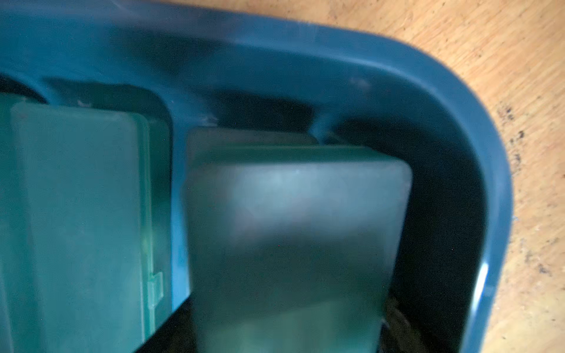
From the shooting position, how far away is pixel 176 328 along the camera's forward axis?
2.75 inches

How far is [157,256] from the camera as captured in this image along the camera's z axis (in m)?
0.12

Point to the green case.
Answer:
(290, 229)

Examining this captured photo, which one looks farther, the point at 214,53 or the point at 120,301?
the point at 120,301

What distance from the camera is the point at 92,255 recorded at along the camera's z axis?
113mm

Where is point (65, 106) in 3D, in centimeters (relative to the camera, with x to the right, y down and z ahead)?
(-11.5, -3.3, 10.3)

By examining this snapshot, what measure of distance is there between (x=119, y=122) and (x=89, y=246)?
7.1 centimetres

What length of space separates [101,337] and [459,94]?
20.8cm

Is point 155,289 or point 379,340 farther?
point 155,289

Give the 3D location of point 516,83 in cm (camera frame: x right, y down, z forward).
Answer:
(13.7, -5.1, 11.7)

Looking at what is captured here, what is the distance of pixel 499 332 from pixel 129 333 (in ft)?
0.82

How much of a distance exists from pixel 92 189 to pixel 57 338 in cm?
9.8

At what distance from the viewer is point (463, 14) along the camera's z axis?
4.46 inches

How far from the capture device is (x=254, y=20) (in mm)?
53

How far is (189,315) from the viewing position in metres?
0.08

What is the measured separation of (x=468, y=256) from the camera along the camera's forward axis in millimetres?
63

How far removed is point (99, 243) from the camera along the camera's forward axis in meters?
0.11

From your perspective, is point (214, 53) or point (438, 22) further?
point (438, 22)
